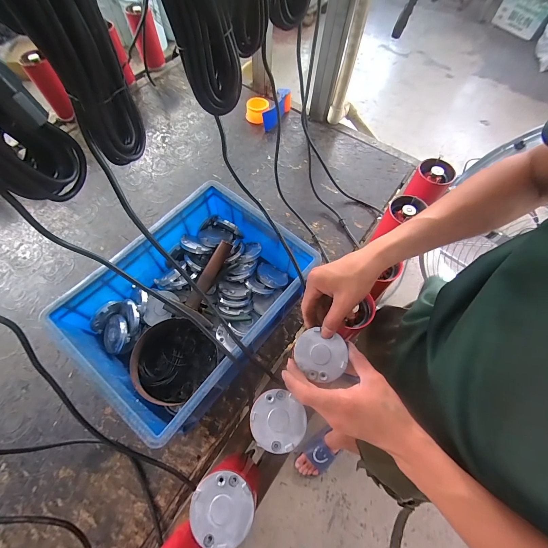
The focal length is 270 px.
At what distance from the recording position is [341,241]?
70.1cm

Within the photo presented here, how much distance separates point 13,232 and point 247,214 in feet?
2.02

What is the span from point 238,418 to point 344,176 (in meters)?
0.69

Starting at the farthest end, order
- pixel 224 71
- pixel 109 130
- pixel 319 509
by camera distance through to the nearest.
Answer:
1. pixel 319 509
2. pixel 224 71
3. pixel 109 130

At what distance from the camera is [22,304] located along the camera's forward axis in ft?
1.99

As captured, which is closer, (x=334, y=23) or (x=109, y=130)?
(x=109, y=130)

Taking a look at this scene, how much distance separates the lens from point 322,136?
2.896ft

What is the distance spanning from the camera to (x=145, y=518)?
45.2 cm

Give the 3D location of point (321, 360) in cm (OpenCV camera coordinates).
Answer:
(6.6, 12.1, 38.1)

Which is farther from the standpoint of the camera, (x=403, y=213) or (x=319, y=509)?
(x=319, y=509)

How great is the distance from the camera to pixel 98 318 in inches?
20.72

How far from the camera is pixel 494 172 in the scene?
0.35 m

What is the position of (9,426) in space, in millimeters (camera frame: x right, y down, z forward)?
(-491, 284, 505)

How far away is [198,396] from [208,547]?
0.16m

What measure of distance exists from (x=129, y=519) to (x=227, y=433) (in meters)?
0.20

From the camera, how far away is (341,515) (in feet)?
3.62

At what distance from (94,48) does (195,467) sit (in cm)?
59.5

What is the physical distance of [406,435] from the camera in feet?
1.00

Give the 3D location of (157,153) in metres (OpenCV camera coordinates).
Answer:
(-0.353, -0.364, 0.822)

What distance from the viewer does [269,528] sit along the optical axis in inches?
42.74

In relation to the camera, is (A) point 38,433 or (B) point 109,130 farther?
(A) point 38,433

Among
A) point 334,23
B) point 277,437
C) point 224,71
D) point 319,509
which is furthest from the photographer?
point 319,509

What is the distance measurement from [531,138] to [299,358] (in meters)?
0.91
